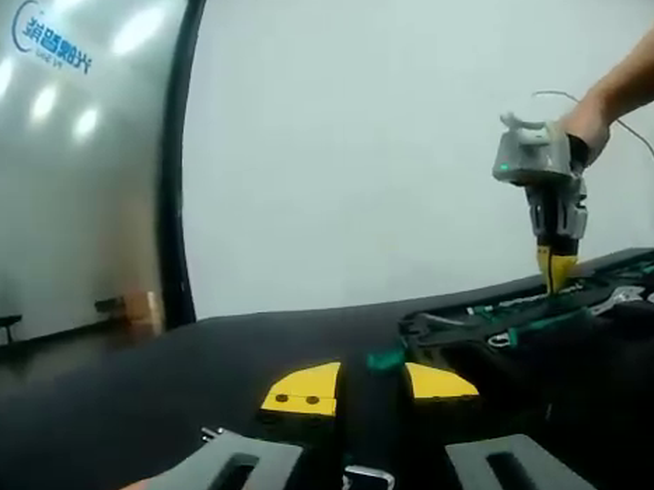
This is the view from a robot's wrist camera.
Q1. Could you estimate how far the spot at 408,66 is from the camera? [mm] Answer in JSON.
A1. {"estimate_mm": 606}

Q2. The spot at 433,326 or the spot at 525,136: which one is farther away from the camera? Answer in JSON.
A2. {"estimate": "spot at 433,326"}

Q3. how far away is the spot at 450,300 from the camera in this shot
[mm] Answer in JSON.
A3. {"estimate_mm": 514}

Q4. Does the camera see the spot at 377,361 from a shorter distance than the spot at 415,199? Answer in JSON.
A4. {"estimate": true}

Q5. Tell me if the spot at 425,45 is beyond 260 millimeters from the camera. Answer in JSON.
A5. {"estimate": true}

